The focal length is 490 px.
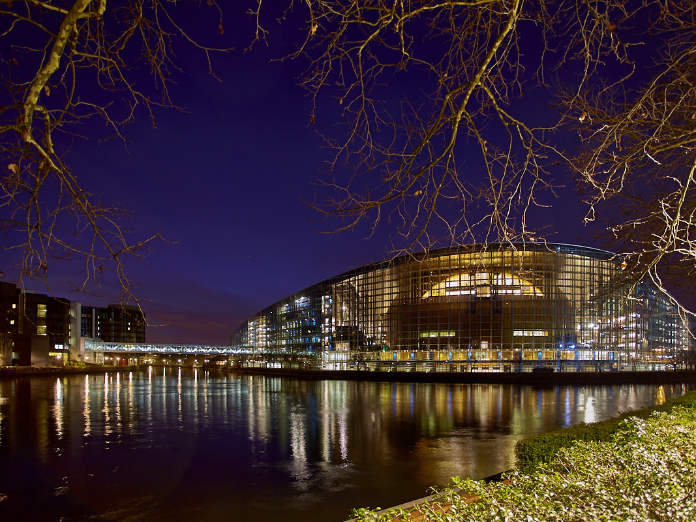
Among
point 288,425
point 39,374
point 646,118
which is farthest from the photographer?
point 39,374

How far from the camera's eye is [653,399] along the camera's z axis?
106 feet

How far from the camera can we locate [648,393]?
1529 inches

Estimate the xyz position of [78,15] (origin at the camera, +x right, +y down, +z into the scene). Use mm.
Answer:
(-2135, -1942, 3891)

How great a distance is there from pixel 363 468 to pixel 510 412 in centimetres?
1448

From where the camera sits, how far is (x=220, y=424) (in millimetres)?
20893

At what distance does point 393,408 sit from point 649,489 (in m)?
24.2

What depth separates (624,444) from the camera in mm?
6335

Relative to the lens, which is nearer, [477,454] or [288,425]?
[477,454]

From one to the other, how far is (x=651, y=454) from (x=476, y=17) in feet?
15.4

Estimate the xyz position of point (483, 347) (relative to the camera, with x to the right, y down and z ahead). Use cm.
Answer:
(2121, 1350, 7534)

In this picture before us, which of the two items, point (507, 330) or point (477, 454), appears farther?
point (507, 330)

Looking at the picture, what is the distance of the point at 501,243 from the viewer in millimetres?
5754

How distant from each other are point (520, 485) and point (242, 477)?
930cm

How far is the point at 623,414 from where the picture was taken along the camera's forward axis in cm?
1203

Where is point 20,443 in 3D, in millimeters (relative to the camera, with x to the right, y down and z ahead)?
(-10722, 5975, 16115)

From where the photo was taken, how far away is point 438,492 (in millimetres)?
4617

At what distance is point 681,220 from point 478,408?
78.8 feet

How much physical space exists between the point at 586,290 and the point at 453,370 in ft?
78.7

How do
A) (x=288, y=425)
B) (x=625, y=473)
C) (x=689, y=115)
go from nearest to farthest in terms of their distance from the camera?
(x=625, y=473), (x=689, y=115), (x=288, y=425)

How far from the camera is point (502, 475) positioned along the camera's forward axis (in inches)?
214

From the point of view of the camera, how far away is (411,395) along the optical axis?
36.4 m

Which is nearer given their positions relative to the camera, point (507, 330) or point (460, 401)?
point (460, 401)
